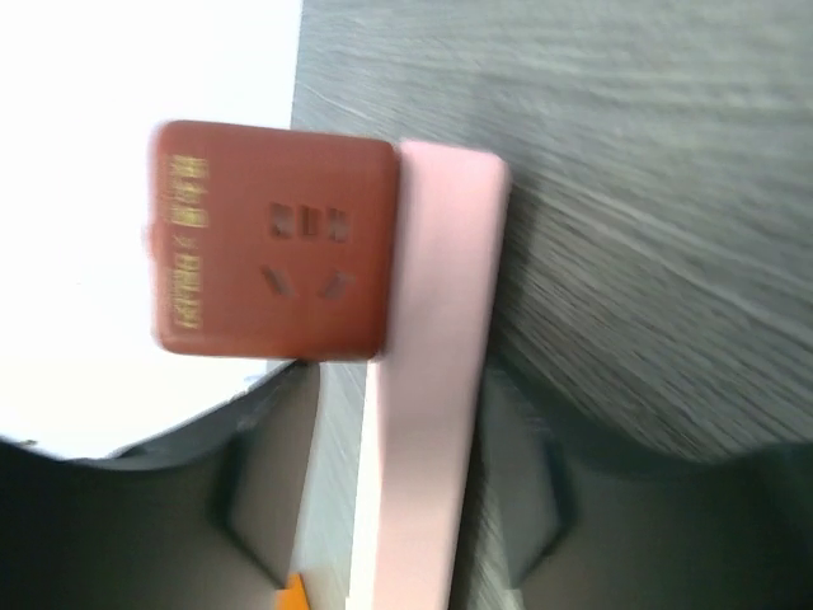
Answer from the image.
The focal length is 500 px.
the pink socket strip at (424, 378) sideways distance from gripper (inches; positive means right):
0.3
